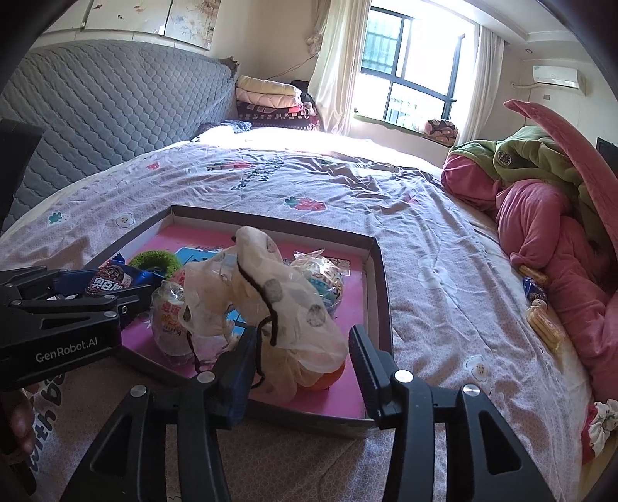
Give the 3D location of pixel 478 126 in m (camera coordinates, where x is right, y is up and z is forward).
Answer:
(1.987, 1.668, 1.812)

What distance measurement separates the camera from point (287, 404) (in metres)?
0.137

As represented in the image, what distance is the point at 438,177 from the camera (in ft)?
2.725

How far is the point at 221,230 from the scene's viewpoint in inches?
12.15

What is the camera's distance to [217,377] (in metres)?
0.074

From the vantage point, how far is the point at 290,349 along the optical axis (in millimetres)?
104

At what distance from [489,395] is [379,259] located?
0.188m

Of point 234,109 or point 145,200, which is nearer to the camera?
point 145,200

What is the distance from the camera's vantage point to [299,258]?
20.3cm

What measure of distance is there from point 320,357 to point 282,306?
0.101 ft

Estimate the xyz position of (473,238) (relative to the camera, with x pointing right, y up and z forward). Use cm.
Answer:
(36.1, 7.0, 42.0)

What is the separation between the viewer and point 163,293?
0.134 meters

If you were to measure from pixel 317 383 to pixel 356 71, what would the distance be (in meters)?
2.754

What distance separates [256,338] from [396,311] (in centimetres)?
17.5

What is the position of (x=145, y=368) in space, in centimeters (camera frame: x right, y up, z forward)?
(-10.8, -6.6, 12.2)

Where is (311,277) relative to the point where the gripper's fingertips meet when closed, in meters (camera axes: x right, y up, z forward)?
(0.002, 0.031, 0.043)

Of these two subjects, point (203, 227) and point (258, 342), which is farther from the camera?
point (203, 227)

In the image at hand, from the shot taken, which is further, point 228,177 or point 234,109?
point 234,109

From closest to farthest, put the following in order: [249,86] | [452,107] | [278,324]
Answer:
[278,324], [249,86], [452,107]

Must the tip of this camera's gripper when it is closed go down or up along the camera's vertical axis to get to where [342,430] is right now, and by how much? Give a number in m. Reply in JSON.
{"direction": "down", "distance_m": 0.058}

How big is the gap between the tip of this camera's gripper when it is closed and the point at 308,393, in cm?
4.9

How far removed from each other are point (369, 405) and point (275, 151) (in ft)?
2.573

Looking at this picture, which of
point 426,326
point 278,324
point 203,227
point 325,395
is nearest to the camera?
point 278,324

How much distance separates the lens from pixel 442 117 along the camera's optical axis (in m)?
2.511

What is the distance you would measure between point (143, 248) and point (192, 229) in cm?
7.6

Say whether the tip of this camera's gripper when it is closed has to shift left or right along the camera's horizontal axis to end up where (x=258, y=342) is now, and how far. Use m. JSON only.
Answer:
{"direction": "left", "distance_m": 0.023}

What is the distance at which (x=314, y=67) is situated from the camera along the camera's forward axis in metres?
1.868
